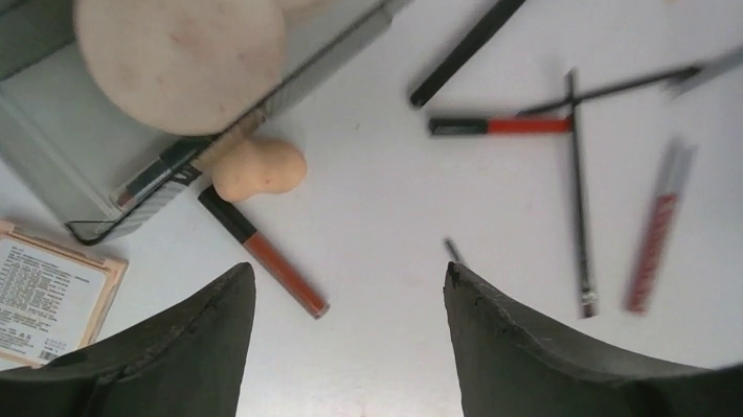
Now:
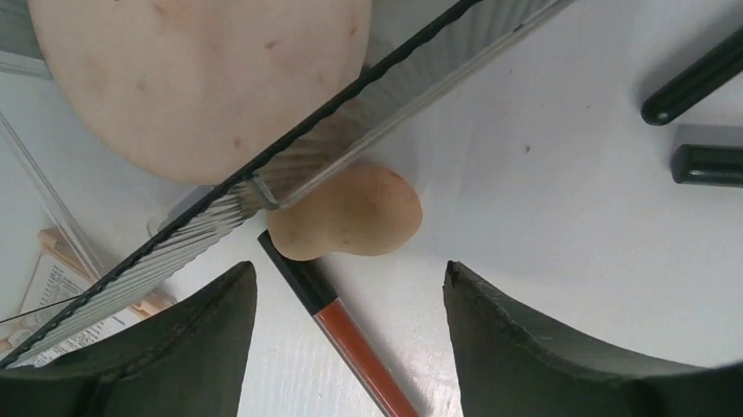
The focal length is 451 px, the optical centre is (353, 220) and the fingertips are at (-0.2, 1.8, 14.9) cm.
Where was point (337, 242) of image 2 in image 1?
[261, 183]
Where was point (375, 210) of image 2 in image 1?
[284, 161]
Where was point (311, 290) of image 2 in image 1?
[240, 224]
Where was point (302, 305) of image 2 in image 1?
[233, 237]
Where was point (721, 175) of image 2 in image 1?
[448, 130]
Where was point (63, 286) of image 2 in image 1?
[23, 263]
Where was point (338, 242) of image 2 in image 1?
[262, 183]
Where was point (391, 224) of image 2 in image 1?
[293, 171]
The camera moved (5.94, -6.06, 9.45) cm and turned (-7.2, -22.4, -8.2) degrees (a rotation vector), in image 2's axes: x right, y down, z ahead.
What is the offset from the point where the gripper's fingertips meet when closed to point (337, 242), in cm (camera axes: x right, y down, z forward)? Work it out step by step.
Same point in image 1: (261, 183)
Lens distortion: small
Corrected for the turn = (261, 183) rotated by (7.2, 22.4, 8.2) degrees = (450, 124)
Disparity in y = 124 − 242 = -118 px
Pixels from centre = 124 − 220 = -96 px
Depth = (focal length × move down − pixels from centre × move ahead) ÷ disparity = (451 × (-6.06) − (-96) × 9.45) ÷ (-118) = (-2733.06 − (-907.2)) ÷ (-118) = -1825.86 ÷ (-118) = 15.5 cm
Right of the camera = (x − centre x) × depth ÷ focal length = (337 − 353) × 15.5 ÷ 451 = -0.5 cm
Down from the camera = (y − centre y) × depth ÷ focal length = (242 − 220) × 15.5 ÷ 451 = 0.8 cm
Offset = (right, down, depth) − fingertips = (-0.5, 0.8, 15.5) − (-0.2, 1.8, 14.9) = (-0.3, -1.0, 0.6) cm
If I closed now, would that point be between the fingertips? maybe
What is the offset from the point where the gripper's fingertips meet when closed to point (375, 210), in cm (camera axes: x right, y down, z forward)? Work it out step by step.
Same point in image 1: (284, 161)
Lens distortion: small
Corrected for the turn = (284, 161) rotated by (7.2, 22.4, 8.2) degrees = (477, 103)
Disparity in y = 103 − 210 = -107 px
Pixels from centre = 103 − 220 = -117 px
Depth = (focal length × move down − pixels from centre × move ahead) ÷ disparity = (451 × (-6.06) − (-117) × 9.45) ÷ (-107) = (-2733.06 − (-1105.65)) ÷ (-107) = -1627.41 ÷ (-107) = 15.2 cm
Right of the camera = (x − centre x) × depth ÷ focal length = (375 − 353) × 15.2 ÷ 451 = 0.7 cm
Down from the camera = (y − centre y) × depth ÷ focal length = (210 − 220) × 15.2 ÷ 451 = -0.3 cm
Offset = (right, down, depth) − fingertips = (0.7, -0.3, 15.2) − (-0.2, 1.8, 14.9) = (0.9, -2.1, 0.3) cm
If I closed now, would that point be between the fingertips? no
